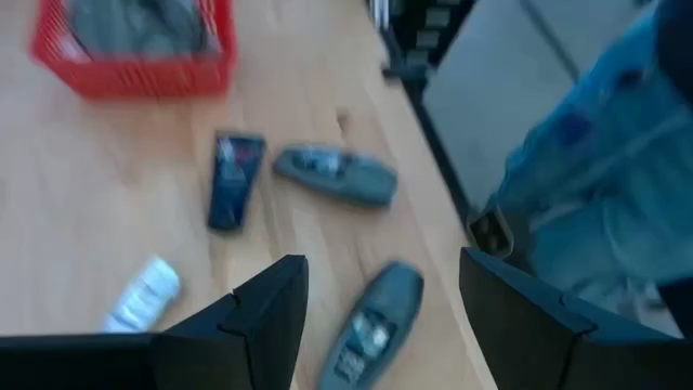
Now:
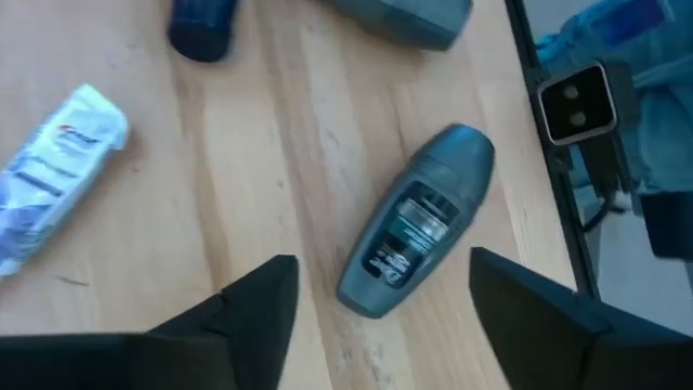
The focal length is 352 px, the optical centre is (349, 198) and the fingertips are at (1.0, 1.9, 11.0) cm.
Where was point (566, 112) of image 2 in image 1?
[485, 239]
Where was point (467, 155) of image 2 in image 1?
[399, 284]
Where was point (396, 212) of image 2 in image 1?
[355, 330]
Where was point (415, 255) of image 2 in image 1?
[369, 360]
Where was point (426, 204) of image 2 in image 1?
[373, 323]
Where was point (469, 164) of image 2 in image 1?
[401, 290]
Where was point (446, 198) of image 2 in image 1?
[387, 319]
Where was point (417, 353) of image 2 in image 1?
out of view
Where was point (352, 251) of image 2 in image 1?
[328, 358]
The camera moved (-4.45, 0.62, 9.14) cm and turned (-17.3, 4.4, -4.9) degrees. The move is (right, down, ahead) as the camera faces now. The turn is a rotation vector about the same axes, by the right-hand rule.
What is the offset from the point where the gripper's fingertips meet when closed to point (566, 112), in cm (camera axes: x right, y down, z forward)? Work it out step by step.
Same point in image 1: (485, 239)
Lens distortion: small
Corrected for the turn = (485, 239) rotated by (17.3, -4.4, 4.9) degrees = (456, 142)
Disparity in x = 456 − 566 = -110 px
Pixels from centre = 456 − 349 = 107 px
Depth = (focal length × move right − pixels from centre × move ahead) / disparity = (352 × (-4.45) − 107 × 9.14) / (-110) = (-1566.4 − 977.98) / (-110) = -2544.38 / (-110) = 23.1 cm
Right of the camera ≈ 14.4 cm
Down from the camera ≈ -5.8 cm
Offset = (right, down, depth) − fingertips = (14.4, -5.8, 23.1) − (1.0, 1.9, 11.0) = (13.4, -7.7, 12.1) cm
Would the fingertips close on that exact spot? no
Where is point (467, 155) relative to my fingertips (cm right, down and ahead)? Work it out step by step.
Same point in image 1: (399, 284)
Lens distortion: small
Corrected for the turn = (399, 284) rotated by (17.3, -4.4, 4.9) degrees = (368, 179)
Disparity in x = 368 − 467 = -99 px
Pixels from centre = 368 − 349 = 19 px
Depth = (focal length × move right − pixels from centre × move ahead) / disparity = (352 × (-4.45) − 19 × 9.14) / (-99) = (-1566.4 − 173.66) / (-99) = -1740.06 / (-99) = 17.6 cm
Right of the camera = (x − centre x) × depth / focal length = (467 − 349) × 17.6 / 352 = 5.9 cm
Down from the camera = (y − centre y) × depth / focal length = (155 − 198) × 17.6 / 352 = -2.2 cm
Offset = (right, down, depth) − fingertips = (5.9, -2.2, 17.6) − (1.0, 1.9, 11.0) = (4.9, -4.1, 6.6) cm
Would the fingertips close on that exact spot? no
